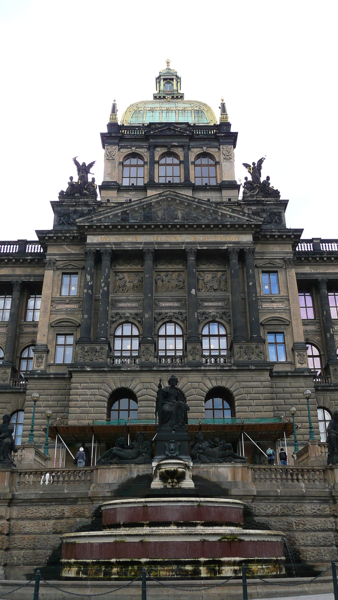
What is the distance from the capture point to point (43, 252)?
48.8m

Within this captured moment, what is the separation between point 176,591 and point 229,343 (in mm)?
27123

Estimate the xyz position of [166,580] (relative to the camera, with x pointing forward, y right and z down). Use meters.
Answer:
(17.06, -0.06, 8.13)

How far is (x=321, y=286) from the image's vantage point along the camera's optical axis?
4866cm

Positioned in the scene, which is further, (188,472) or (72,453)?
(72,453)

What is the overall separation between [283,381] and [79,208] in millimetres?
21426

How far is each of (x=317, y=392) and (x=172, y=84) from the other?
36.4 metres

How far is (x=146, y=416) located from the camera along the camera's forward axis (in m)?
37.4

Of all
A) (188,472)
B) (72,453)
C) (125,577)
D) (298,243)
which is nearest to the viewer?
(125,577)

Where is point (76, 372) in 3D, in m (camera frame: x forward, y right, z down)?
(38.72, -6.06, 4.76)

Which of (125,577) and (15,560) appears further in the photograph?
(15,560)

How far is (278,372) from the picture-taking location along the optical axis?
133ft

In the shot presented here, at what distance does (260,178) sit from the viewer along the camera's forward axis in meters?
50.4

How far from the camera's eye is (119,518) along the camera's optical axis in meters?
20.4

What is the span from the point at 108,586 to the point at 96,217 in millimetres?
31693

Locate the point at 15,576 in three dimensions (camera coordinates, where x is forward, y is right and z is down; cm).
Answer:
(2206, -574, 1038)

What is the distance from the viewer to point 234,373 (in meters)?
38.8

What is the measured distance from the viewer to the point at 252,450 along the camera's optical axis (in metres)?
37.2

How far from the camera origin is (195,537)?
1803cm

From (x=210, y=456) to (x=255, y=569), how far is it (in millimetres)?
7189

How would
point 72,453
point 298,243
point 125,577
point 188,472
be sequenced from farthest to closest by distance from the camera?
point 298,243
point 72,453
point 188,472
point 125,577

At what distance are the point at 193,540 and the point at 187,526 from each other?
1515 millimetres

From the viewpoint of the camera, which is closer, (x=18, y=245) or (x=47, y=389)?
(x=47, y=389)
